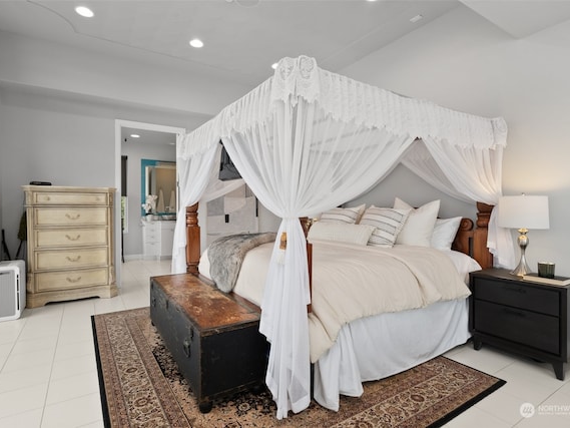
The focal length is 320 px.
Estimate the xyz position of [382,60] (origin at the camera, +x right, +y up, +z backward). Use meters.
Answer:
(1.24, 1.97, -4.14)

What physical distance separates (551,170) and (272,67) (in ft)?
11.2

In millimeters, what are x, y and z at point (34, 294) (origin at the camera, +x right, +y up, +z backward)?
(-2904, -927, -3583)

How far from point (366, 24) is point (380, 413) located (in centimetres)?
367

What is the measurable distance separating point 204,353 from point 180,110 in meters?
3.84

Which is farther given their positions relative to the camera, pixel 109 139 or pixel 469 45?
pixel 109 139

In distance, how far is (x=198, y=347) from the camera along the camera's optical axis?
1736 mm

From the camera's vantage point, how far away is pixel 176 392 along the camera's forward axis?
196cm

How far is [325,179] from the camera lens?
6.18 feet

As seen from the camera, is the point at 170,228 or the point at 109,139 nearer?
the point at 109,139

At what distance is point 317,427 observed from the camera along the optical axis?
5.47ft

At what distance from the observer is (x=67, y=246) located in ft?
12.4

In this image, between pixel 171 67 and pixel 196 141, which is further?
pixel 171 67

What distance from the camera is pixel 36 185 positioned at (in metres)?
3.61

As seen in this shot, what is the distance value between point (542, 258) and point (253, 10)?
3.50 metres

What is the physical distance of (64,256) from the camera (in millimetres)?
3762

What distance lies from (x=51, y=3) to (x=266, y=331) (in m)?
3.72

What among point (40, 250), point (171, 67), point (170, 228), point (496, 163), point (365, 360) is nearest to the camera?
point (365, 360)

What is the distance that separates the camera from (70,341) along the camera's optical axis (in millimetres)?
2707

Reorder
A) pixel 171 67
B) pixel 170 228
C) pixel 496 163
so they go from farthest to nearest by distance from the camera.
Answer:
1. pixel 170 228
2. pixel 171 67
3. pixel 496 163

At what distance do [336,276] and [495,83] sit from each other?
8.40 ft

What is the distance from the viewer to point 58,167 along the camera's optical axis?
4.18 meters

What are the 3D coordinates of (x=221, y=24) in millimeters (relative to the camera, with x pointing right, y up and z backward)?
(-692, 2065, -3449)
